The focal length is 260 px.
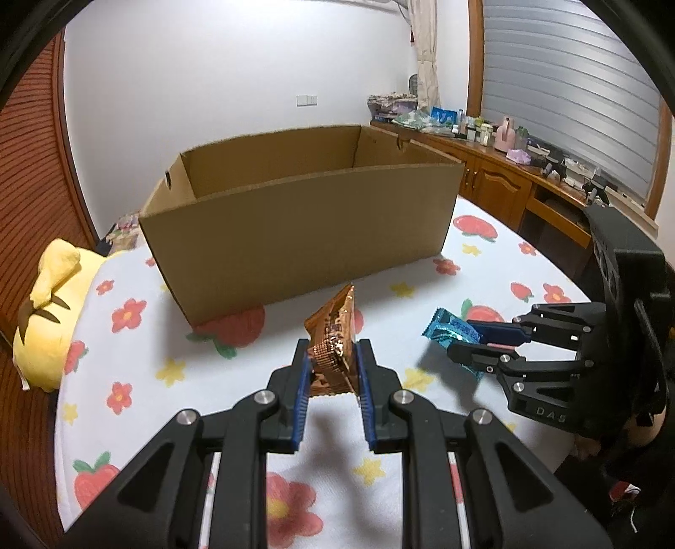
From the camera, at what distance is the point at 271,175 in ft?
1.26

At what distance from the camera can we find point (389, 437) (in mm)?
66

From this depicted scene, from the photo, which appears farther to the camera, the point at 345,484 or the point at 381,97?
the point at 381,97

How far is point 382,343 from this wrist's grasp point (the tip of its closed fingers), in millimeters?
98

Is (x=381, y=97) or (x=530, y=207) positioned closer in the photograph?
(x=530, y=207)

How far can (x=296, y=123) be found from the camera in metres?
1.79

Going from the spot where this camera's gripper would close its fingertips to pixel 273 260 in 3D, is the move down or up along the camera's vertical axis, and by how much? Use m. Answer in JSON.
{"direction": "up", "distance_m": 0.052}

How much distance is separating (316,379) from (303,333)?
112 millimetres

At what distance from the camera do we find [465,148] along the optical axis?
124.5cm

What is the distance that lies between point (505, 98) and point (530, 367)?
78.63 inches

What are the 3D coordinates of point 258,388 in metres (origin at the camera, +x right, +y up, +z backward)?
(-0.059, -0.083, -0.184)

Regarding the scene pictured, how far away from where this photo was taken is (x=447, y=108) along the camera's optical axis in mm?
1606

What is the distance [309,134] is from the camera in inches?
14.47

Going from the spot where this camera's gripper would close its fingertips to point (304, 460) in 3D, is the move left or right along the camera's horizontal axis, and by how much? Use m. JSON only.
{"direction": "left", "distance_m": 0.020}

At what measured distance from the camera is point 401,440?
0.217ft

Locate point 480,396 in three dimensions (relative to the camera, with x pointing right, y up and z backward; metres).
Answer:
(0.120, -0.095, -0.173)

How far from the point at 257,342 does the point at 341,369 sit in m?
0.13

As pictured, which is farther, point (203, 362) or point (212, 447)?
point (203, 362)

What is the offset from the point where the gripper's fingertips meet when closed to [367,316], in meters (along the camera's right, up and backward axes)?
(0.031, 0.002, -0.111)

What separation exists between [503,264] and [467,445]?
31.6 centimetres

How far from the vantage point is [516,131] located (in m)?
1.11

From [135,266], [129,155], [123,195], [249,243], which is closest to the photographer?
[249,243]

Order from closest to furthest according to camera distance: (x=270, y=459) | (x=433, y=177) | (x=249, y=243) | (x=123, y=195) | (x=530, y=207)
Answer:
1. (x=270, y=459)
2. (x=249, y=243)
3. (x=433, y=177)
4. (x=530, y=207)
5. (x=123, y=195)

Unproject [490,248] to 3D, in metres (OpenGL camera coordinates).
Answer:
(0.227, 0.047, -0.328)

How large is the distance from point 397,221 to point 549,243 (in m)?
1.60

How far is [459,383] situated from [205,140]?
2.08m

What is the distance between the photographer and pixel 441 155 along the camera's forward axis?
255mm
